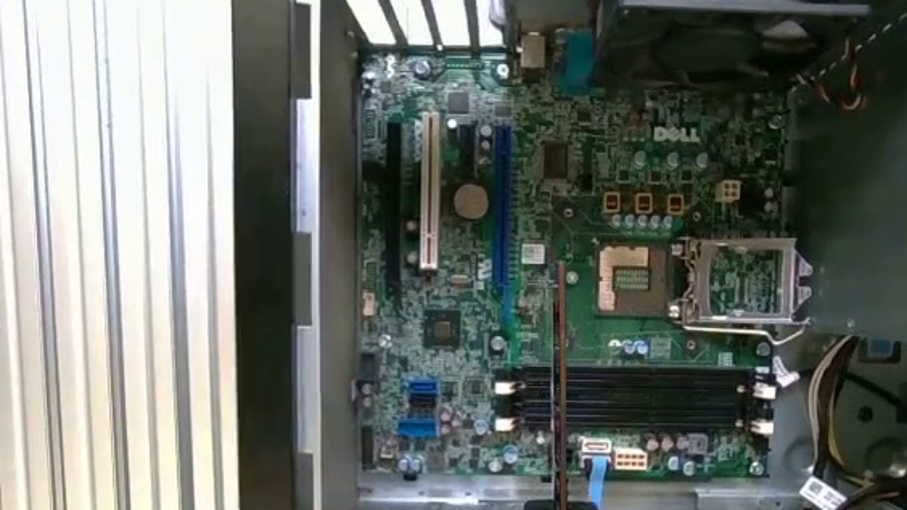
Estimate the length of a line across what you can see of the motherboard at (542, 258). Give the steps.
Real span: about 24.5 cm
Edges: (362, 256), (796, 262)
Apparent span = sqrt((796 - 362)^2 + (262 - 256)^2) = 434 px
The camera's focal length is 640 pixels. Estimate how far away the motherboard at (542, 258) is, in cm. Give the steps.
Depth = focal length * real span / apparent span = 640 * 24.5 / 434 = 36.1 cm
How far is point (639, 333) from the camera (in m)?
0.375
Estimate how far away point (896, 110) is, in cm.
27.5
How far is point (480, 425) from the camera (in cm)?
37.3
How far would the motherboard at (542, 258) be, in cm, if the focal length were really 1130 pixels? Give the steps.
Depth = focal length * real span / apparent span = 1130 * 24.5 / 434 = 63.8 cm
